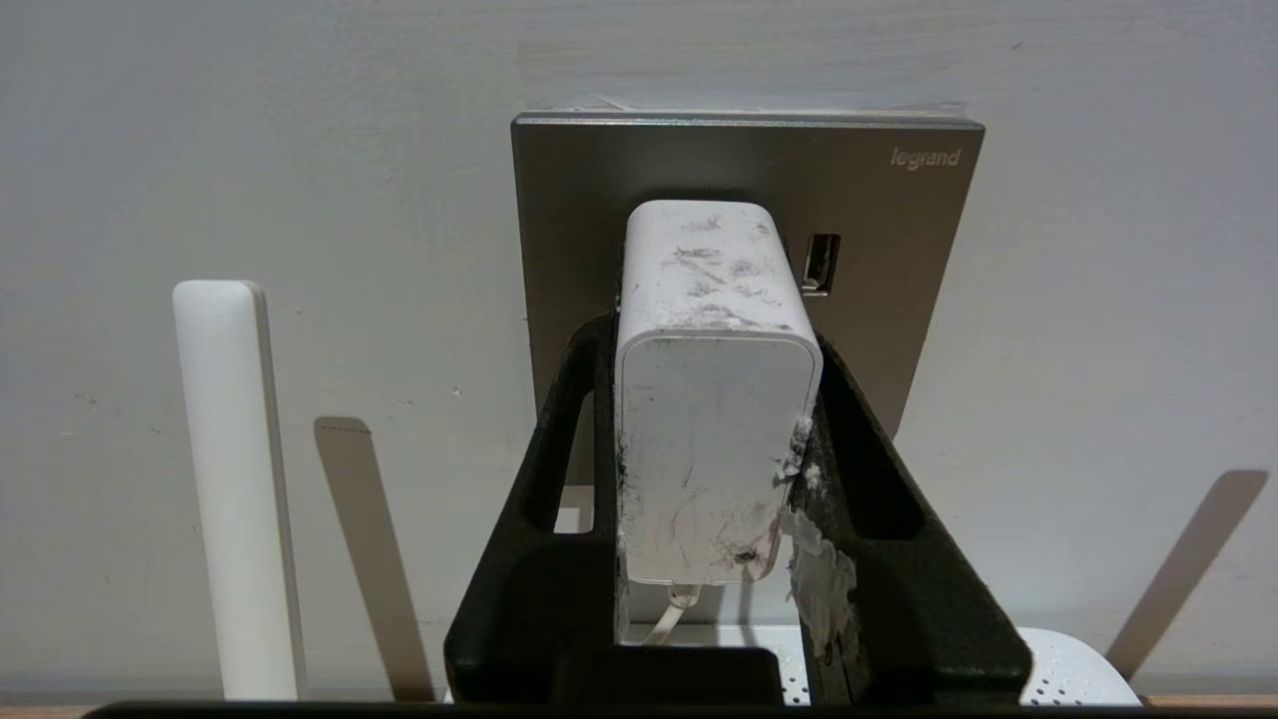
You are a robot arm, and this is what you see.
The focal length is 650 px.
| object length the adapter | 7.2cm |
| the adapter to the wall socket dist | 5.3cm |
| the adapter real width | 3.0cm |
